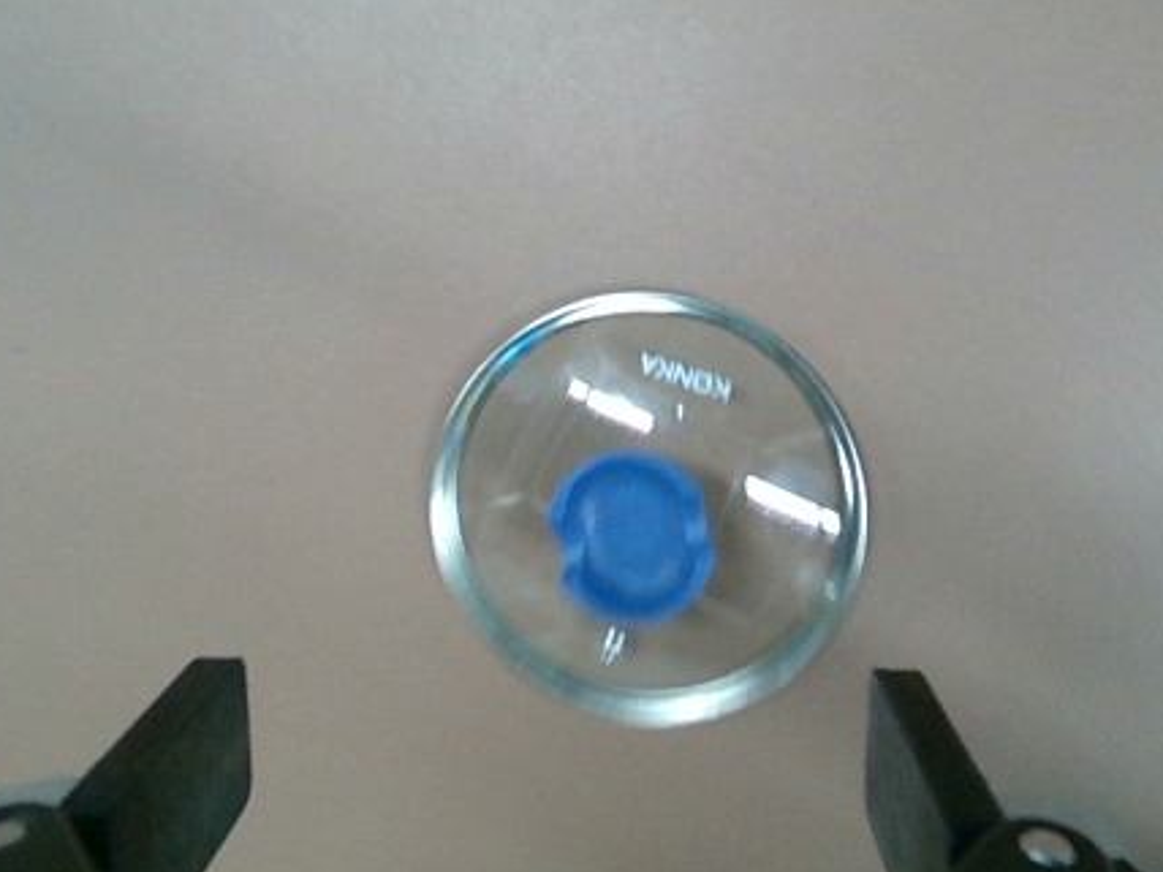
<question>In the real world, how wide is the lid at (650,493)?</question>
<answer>17.6 cm</answer>
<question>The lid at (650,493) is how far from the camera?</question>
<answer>37.2 cm</answer>
